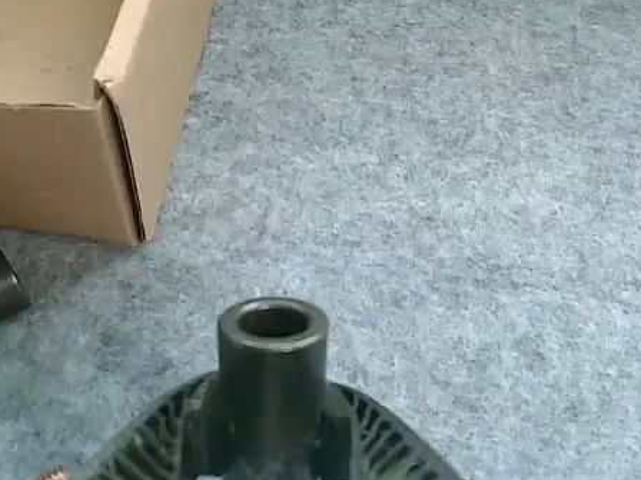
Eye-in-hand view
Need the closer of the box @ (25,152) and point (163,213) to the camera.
The box @ (25,152)
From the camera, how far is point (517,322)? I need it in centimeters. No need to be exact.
Roughly 20 centimetres
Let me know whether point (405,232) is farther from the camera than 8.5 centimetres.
Yes
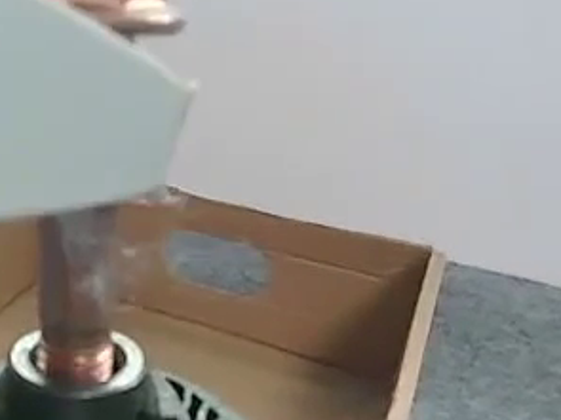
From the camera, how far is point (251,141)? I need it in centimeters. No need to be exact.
Roughly 46 centimetres
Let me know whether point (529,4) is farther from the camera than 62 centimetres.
No
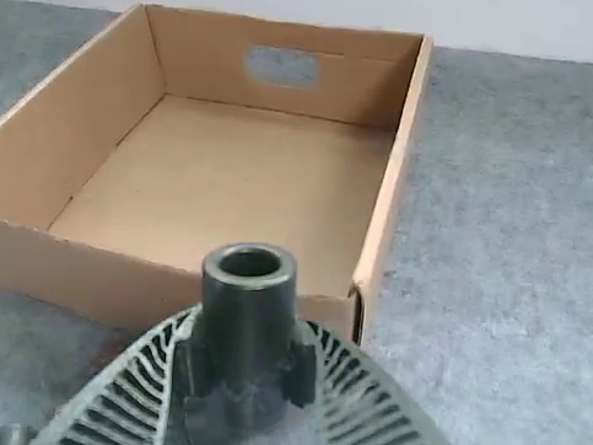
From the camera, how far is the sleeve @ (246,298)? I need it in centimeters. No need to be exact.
Roughly 10 centimetres
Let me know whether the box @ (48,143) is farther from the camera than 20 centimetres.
Yes
